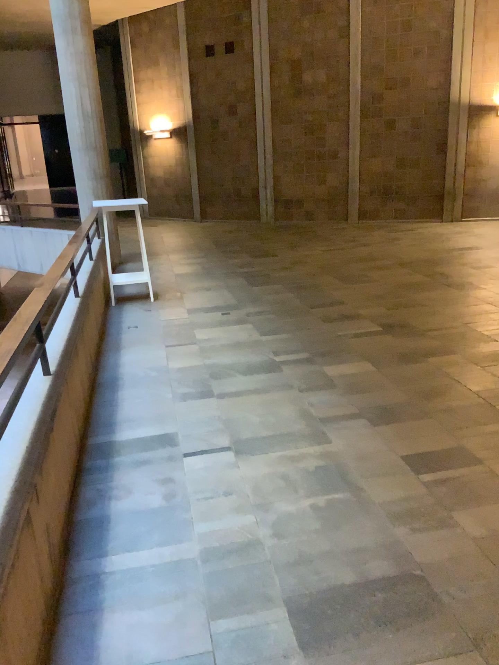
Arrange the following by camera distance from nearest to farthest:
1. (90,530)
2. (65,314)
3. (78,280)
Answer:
(90,530), (65,314), (78,280)

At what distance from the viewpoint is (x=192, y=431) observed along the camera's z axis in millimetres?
3561

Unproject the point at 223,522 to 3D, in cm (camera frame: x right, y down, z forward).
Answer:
(-12, 95, 268)

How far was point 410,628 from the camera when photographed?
2.04 metres

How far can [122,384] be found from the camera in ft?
14.1

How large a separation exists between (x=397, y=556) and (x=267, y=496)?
2.37 ft

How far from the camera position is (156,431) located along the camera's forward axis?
3.58 metres

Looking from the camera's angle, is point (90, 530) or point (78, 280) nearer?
point (90, 530)

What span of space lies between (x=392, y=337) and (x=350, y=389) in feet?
3.75

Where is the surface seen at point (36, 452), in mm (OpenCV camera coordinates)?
(-929, 556, 2426)

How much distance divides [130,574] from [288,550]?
2.28 ft

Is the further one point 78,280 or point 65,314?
point 78,280

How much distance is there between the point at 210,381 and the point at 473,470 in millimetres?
2007

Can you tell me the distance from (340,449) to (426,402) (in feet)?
2.84

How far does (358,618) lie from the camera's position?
82.7 inches

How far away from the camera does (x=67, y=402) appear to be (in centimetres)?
312

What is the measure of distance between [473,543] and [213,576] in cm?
115

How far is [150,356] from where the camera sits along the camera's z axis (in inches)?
190

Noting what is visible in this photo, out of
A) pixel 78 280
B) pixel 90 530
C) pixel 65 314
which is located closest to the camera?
pixel 90 530

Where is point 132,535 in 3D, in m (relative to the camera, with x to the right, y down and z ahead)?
(-0.55, 0.99, 2.61)

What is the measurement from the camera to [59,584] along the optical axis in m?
2.29

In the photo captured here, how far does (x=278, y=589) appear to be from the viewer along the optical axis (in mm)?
2254
